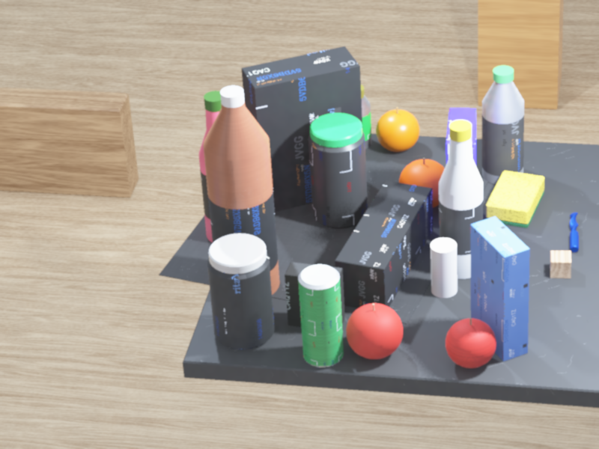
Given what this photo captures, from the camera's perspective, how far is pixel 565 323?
2553 mm

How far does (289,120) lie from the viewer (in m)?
2.735

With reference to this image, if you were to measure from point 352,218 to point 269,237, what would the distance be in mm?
203

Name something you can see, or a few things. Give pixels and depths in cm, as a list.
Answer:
- jar (338,170): 270.3 cm
- box (385,244): 259.7 cm

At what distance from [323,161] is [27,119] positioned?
1.529 m

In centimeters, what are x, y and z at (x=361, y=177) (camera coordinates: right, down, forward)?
(8.9, -6.7, 273.0)

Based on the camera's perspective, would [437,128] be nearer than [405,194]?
No

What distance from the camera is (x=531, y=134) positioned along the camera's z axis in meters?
4.294

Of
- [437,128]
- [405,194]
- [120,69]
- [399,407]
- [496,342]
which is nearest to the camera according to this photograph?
[496,342]

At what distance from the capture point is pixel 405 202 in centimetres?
268.0

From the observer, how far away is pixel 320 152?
269.4 centimetres

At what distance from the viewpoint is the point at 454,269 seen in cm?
259.6

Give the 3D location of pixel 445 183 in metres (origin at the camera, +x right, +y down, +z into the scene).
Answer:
(0.198, -0.055, 2.577)

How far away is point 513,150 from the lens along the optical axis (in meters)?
2.808

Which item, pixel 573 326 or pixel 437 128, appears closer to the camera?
pixel 573 326

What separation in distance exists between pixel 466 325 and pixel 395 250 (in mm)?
178

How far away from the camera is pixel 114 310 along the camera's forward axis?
3823 mm

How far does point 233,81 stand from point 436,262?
204.8 centimetres
